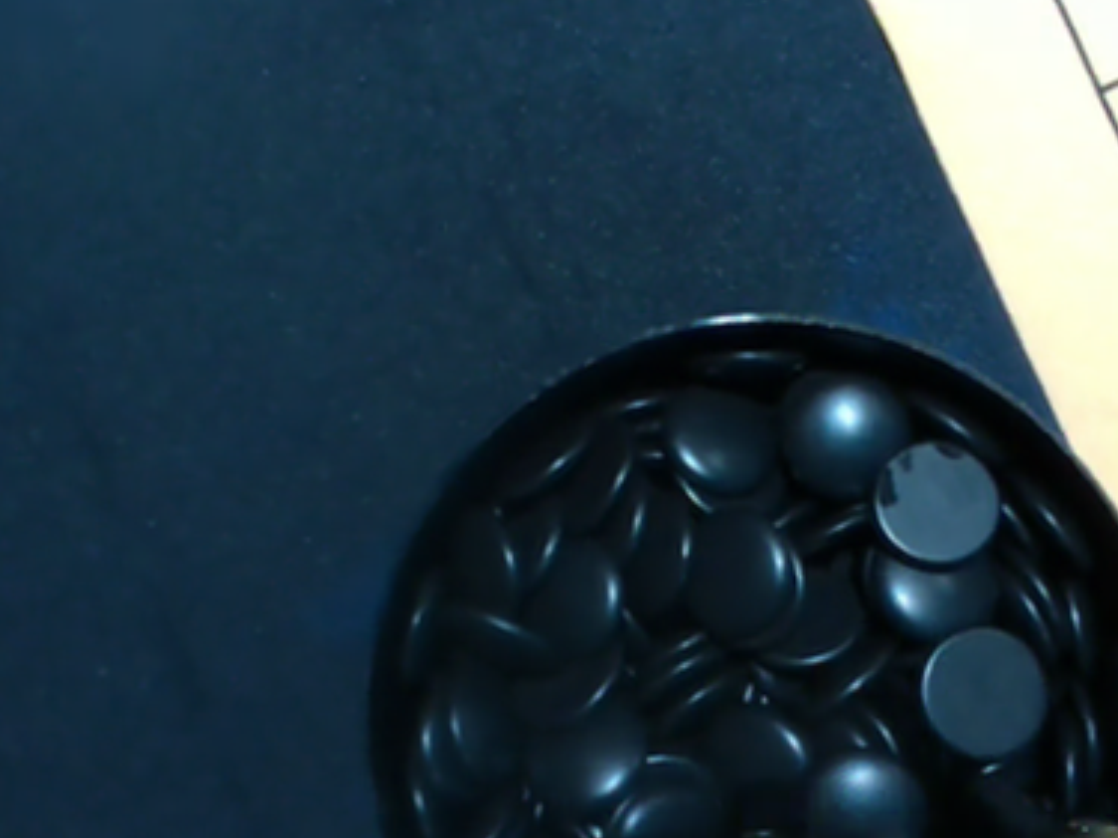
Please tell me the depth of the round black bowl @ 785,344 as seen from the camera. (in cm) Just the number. 22.1
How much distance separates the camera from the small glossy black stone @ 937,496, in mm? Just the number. 219
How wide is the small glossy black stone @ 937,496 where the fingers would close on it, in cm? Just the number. 2.0
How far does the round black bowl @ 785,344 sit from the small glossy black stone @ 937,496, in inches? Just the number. 1.4
